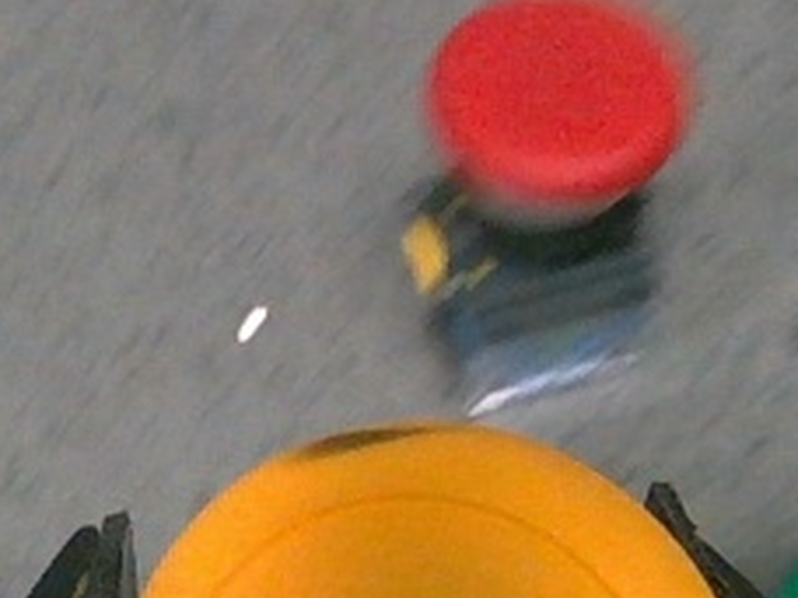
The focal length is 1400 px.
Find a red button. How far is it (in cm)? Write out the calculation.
Location: (558, 89)
Opposite edges: (428, 97), (687, 97)
Apparent size = 687 - 428 = 259 px
True size ≈ 3.6 cm
Distance from the camera = focal length · true size / apparent size = 1400 · 3.6 / 259 = 19.5 cm
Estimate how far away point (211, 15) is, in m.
0.316
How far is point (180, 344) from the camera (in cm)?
27.1
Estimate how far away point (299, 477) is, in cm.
8.4
